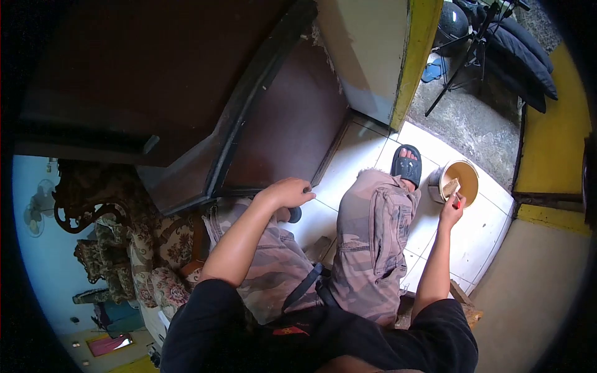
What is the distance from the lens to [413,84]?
0.346m

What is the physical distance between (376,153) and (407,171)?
0.594 ft

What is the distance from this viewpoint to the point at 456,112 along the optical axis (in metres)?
0.715

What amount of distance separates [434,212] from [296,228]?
0.670 m

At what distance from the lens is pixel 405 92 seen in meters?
0.403

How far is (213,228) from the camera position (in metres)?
0.413

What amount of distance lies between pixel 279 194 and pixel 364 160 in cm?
55.6

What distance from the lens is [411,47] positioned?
234mm

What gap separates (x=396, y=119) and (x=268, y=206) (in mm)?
551

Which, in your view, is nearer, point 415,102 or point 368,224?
point 368,224

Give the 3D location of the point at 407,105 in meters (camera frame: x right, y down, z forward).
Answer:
(0.297, -0.222, 0.471)

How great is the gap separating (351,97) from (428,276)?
2.091 ft

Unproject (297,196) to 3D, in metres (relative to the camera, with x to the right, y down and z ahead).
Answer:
(-0.019, 0.032, 0.411)

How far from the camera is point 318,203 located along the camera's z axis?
0.905 meters

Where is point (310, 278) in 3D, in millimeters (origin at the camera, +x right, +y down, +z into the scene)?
(12, 252, 456)

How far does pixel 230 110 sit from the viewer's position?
0.233 metres

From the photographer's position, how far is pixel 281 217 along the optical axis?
80.8cm

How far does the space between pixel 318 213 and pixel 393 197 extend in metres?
0.611

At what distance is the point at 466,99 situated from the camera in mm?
689
